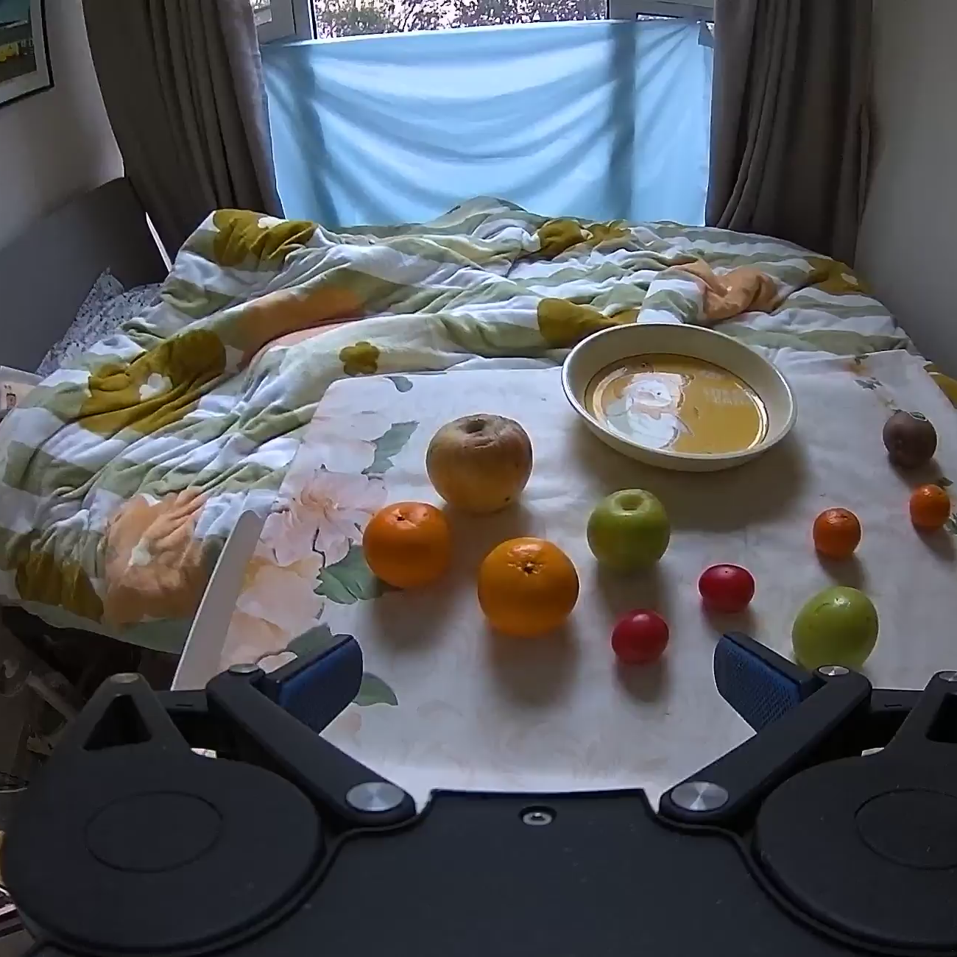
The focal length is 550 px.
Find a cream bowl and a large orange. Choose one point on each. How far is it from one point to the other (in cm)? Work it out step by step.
Cream bowl: at (616, 344), depth ≈ 49.8 cm
Large orange: at (526, 576), depth ≈ 29.6 cm
Gap across the image ≈ 21.0 cm
Depth gap = 49.8 - 29.6 = 20.2 cm
Total distance = √(gap across the image² + depth gap²) = √(21.0² + 20.2²) = 29.1 cm
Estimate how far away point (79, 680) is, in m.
0.819
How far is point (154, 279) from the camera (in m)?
1.237
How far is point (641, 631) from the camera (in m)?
0.297
